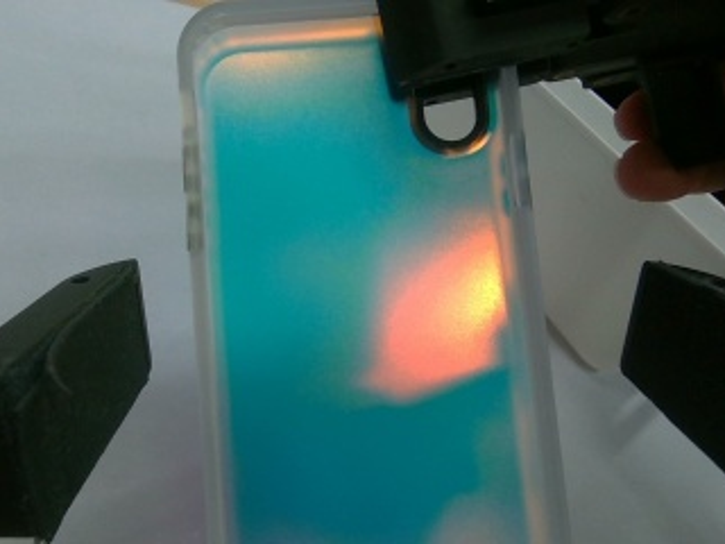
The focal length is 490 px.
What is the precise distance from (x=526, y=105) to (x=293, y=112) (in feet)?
0.727

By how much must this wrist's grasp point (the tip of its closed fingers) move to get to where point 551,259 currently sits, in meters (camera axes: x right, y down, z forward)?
(0.107, -0.009, 0.182)

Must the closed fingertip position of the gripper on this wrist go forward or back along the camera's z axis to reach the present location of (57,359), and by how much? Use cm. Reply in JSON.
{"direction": "back", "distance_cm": 4.4}

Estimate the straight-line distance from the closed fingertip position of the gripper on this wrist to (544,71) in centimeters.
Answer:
7.4

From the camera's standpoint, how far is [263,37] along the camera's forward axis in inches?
4.14

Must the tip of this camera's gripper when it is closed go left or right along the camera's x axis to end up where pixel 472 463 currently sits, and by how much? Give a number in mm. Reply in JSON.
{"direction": "right", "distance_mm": 21}

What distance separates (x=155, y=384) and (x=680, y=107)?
0.170 meters

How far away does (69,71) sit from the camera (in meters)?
0.231

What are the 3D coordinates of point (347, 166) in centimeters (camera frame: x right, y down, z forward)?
(-0.3, -2.3, 10.6)

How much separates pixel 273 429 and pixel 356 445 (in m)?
0.018

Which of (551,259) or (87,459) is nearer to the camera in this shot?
(87,459)

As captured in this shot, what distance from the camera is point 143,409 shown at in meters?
0.147

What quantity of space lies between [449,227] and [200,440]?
4.04 inches

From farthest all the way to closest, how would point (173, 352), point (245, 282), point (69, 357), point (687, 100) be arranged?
point (173, 352)
point (687, 100)
point (245, 282)
point (69, 357)

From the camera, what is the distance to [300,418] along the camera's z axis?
10.4 centimetres

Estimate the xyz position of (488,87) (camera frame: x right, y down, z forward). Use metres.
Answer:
(0.028, -0.042, 0.112)

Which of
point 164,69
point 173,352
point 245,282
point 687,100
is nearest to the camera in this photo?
point 245,282

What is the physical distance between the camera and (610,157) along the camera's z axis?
264mm

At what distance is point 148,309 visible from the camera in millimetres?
171

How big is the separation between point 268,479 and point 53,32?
260 mm

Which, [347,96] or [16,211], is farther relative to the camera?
[16,211]

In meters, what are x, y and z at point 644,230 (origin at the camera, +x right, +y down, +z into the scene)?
(0.143, -0.021, 0.258)

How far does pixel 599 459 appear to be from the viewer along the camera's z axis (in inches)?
9.74

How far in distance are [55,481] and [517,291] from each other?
9.2 cm

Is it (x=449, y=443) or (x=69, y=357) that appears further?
(x=449, y=443)

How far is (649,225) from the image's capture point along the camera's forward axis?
0.840 ft

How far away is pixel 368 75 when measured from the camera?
10.7 centimetres
